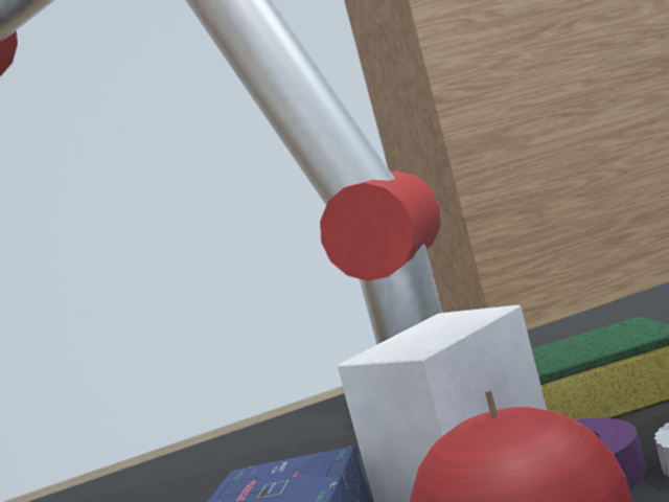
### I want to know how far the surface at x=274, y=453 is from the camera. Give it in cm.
66.2 cm.

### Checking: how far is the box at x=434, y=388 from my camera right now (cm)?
47.1 cm.

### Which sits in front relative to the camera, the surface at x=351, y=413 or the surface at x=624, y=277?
The surface at x=351, y=413.

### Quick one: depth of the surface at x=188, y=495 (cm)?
62.0 cm.

